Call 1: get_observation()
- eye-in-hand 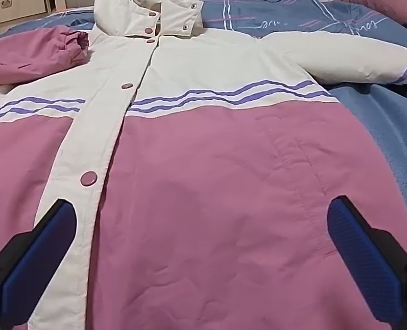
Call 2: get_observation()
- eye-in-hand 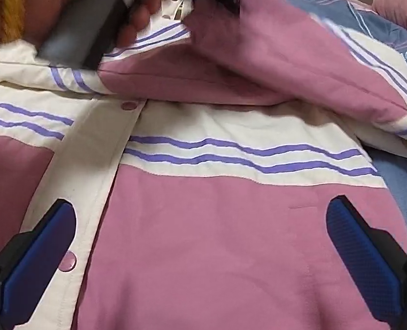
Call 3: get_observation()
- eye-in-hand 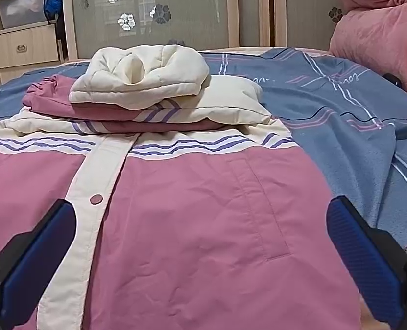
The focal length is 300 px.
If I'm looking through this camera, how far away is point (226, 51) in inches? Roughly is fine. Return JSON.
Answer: {"answer_in": 47}
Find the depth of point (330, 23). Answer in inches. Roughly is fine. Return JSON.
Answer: {"answer_in": 48}
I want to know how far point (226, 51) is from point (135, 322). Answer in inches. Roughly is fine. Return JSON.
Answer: {"answer_in": 45}
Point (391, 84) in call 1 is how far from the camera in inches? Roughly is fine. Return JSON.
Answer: {"answer_in": 13}
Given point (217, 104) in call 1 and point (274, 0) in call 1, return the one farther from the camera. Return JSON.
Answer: {"answer": "point (274, 0) in call 1"}
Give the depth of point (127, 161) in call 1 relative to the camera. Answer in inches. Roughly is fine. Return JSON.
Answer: {"answer_in": 10}
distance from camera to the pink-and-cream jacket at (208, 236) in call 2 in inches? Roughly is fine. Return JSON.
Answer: {"answer_in": 7}
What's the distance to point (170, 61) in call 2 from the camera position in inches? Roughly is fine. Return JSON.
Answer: {"answer_in": 11}
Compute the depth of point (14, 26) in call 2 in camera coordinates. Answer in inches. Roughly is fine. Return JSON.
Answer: {"answer_in": 5}
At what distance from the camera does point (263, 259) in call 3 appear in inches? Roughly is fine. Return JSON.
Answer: {"answer_in": 10}
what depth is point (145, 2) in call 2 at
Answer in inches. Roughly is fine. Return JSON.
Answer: {"answer_in": 7}
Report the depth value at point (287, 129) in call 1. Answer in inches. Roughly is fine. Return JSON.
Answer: {"answer_in": 10}
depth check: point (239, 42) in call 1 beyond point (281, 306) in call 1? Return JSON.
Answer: {"answer": true}
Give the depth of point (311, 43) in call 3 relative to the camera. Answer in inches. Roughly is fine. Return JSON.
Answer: {"answer_in": 50}
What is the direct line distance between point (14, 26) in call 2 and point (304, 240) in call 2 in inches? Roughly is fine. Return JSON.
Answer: {"answer_in": 9}
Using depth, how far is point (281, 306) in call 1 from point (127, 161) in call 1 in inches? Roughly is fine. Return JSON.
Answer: {"answer_in": 6}
